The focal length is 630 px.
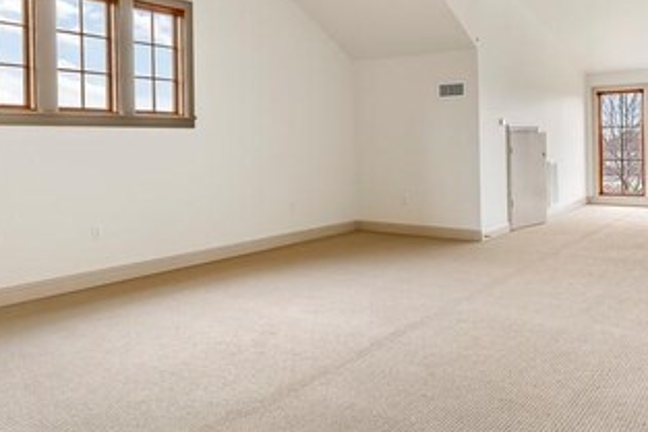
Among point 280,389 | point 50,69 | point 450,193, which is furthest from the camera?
point 450,193

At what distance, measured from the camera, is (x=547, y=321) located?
4250mm

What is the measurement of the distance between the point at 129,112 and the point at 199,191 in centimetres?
111

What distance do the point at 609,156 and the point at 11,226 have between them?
10273mm

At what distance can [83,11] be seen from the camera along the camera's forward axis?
211 inches

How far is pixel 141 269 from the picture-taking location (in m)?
5.87

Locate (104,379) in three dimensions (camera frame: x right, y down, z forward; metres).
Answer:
(-1.14, 0.83, 3.37)

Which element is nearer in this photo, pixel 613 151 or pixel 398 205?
pixel 398 205

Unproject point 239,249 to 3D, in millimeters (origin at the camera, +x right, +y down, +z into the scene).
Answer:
(-917, 333, 6864)

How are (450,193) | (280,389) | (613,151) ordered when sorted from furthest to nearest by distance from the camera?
(613,151) → (450,193) → (280,389)

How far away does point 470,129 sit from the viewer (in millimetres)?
7442

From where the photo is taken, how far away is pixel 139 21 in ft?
19.0

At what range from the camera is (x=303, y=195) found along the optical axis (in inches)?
302

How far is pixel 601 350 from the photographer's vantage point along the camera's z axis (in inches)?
145

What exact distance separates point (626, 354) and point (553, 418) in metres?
1.04

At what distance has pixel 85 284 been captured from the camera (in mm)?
5430

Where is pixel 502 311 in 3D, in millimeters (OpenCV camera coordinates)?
(1245, 647, 4509)

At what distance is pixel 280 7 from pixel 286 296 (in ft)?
12.2

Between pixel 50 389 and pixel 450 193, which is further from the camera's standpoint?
pixel 450 193

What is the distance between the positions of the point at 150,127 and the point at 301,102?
221 centimetres

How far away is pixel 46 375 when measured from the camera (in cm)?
343

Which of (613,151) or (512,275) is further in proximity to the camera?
(613,151)

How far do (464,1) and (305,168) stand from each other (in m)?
2.70
